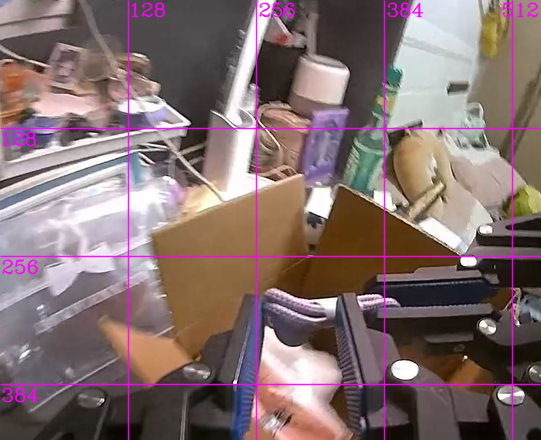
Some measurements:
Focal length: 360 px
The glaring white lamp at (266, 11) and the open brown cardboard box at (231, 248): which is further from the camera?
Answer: the glaring white lamp
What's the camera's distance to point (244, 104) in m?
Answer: 0.497m
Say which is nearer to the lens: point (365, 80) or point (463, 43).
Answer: point (365, 80)
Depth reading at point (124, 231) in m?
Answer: 0.313m
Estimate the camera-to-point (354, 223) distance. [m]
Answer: 0.261m
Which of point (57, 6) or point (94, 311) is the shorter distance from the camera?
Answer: point (94, 311)
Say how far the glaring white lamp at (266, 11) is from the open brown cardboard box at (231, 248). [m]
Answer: 0.299m
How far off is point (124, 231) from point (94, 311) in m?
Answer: 0.080m
